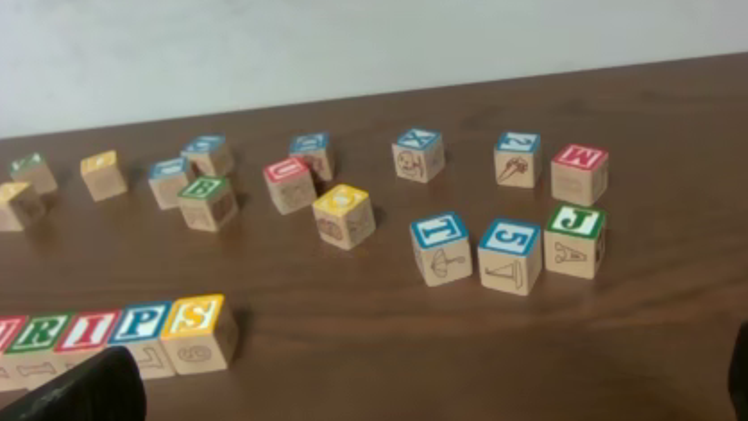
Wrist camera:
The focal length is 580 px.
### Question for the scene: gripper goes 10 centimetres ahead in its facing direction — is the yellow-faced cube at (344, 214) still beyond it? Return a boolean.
True

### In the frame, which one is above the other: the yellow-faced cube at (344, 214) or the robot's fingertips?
The yellow-faced cube at (344, 214)

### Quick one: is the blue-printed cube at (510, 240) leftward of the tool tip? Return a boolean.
False

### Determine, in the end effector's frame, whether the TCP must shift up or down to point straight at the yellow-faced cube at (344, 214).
down

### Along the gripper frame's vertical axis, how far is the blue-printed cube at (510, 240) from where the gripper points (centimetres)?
down by 10.3

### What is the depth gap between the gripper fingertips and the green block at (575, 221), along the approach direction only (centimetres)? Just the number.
23.0

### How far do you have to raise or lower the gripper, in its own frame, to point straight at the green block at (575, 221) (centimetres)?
down by 9.5

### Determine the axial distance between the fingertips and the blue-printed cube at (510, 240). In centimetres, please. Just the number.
22.0

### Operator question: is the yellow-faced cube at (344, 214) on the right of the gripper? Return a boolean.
False

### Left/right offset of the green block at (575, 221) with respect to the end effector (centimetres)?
right by 9.0

